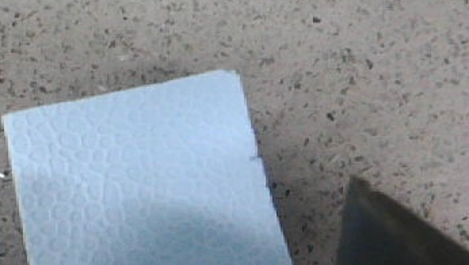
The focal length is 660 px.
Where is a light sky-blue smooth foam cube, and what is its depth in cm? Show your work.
Location: (153, 231)
Opposite edges: (26, 245), (265, 176)
Apparent span = sqrt((265 - 26)^2 + (245 - 176)^2) = 249 px
Actual span: about 5.8 cm
Depth = focal length * actual span / apparent span = 660 * 5.8 / 249 = 15.4 cm
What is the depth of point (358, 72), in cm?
23.7
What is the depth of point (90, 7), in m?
0.233
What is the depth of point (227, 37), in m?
0.236
